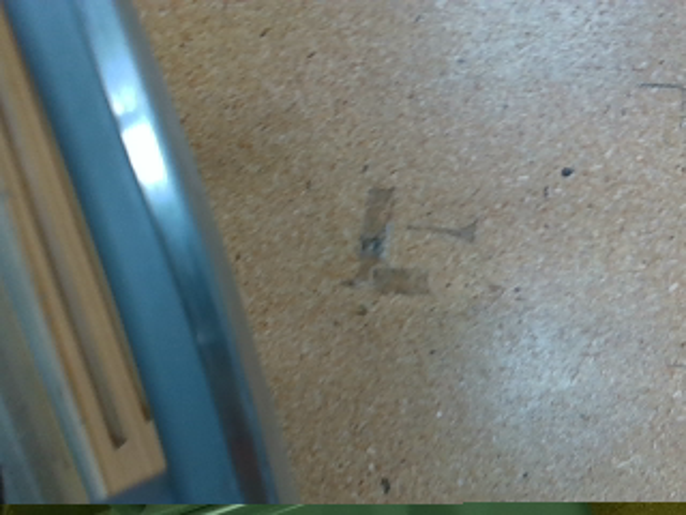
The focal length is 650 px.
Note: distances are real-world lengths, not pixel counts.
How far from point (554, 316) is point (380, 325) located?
0.070 metres

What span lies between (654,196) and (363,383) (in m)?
0.138

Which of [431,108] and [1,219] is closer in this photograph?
[1,219]

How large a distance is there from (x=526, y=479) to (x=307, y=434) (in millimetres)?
94

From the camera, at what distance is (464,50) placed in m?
0.256

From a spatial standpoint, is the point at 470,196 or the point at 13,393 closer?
the point at 13,393

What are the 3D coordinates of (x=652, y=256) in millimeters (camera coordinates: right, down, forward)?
(115, 0, 255)

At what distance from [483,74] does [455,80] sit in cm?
1.1

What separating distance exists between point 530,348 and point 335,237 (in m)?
0.092

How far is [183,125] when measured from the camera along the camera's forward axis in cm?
27.7

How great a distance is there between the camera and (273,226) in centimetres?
27.7

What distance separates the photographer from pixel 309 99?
268mm

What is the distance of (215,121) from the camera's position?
27.5cm

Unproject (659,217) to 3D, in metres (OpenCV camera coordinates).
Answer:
(0.117, -0.015, 0.253)

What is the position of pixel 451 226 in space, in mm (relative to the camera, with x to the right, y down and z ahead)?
(39, -12, 266)

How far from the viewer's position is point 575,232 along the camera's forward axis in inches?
10.18

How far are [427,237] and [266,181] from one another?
0.234ft

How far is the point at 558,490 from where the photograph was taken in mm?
273

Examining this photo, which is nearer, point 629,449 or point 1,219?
point 1,219

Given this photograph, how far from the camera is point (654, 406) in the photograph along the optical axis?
263 mm

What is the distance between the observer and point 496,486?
10.91 inches
